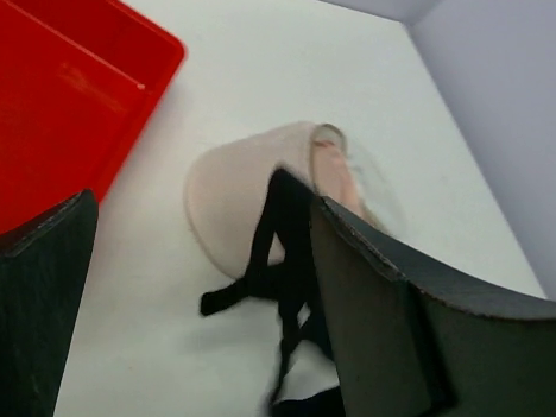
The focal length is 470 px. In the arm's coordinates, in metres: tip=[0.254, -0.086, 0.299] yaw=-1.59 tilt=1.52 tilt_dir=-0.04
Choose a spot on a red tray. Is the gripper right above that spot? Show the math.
Red tray: at (4, 84)
Spot straight below the gripper: (36, 362)
Error right in the picture ≈ -0.092 m
Error up in the picture ≈ 0.243 m
Picture right, in the arm's axes = (cos(yaw), sin(yaw)) = (cos(-1.59), sin(-1.59)) = (-0.019, -1.000)
Picture up, in the arm's axes = (-sin(yaw), cos(yaw)) = (1.000, -0.019)
Move = error right * picture right + error up * picture up = -0.092 * (-0.019, -1.000) + 0.243 * (1.000, -0.019) = (0.245, 0.087) m
New position = tip + move = (0.254, -0.086) + (0.245, 0.087) = (0.499, 0.001) m
Length of the move = sqrt(0.245^2 + 0.087^2) = 0.260 m
Lined up (within 0.02 m)? 0.260 >= 0.02, so no
